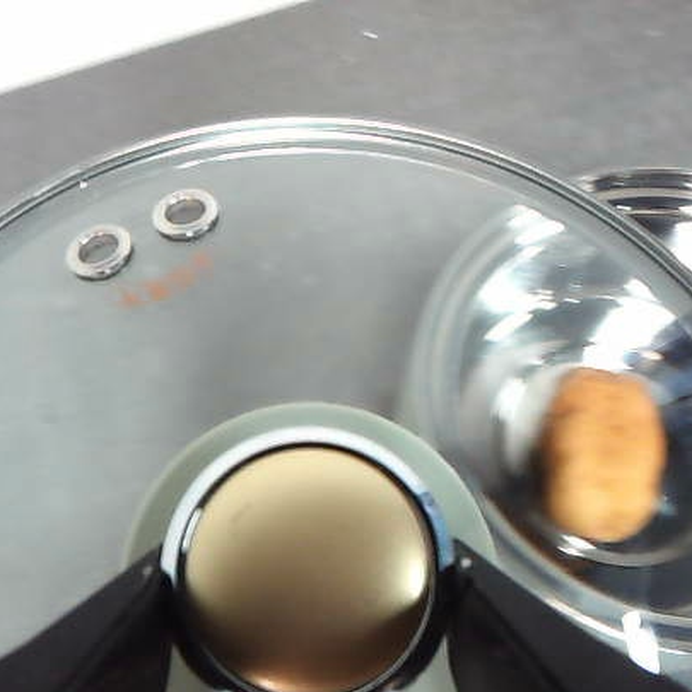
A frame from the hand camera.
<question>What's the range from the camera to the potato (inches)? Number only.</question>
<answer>15.2</answer>
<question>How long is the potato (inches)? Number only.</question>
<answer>3.3</answer>
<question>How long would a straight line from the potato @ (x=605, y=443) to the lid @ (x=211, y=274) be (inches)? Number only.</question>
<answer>10.1</answer>
